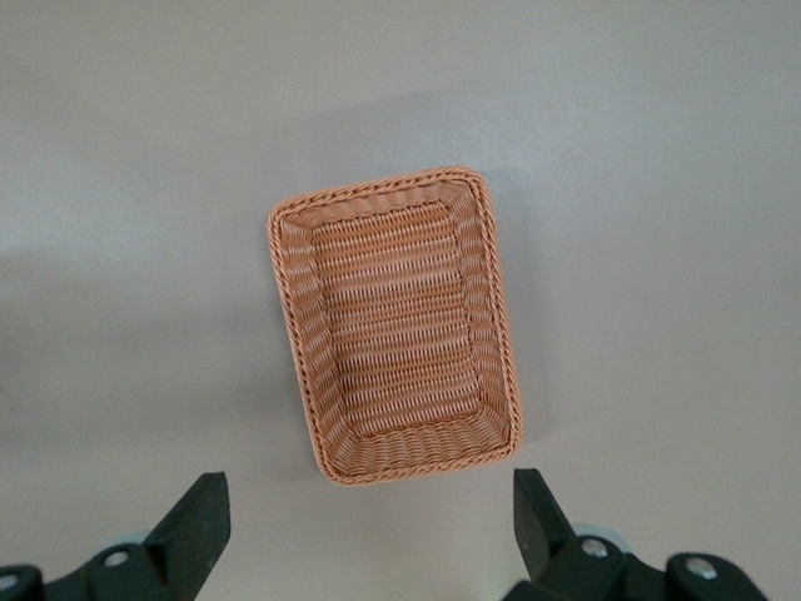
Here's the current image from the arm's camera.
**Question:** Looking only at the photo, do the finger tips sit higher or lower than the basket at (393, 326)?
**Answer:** lower

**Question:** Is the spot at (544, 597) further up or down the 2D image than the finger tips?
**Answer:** down

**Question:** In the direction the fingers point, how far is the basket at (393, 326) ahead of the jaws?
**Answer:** about 0.437 meters

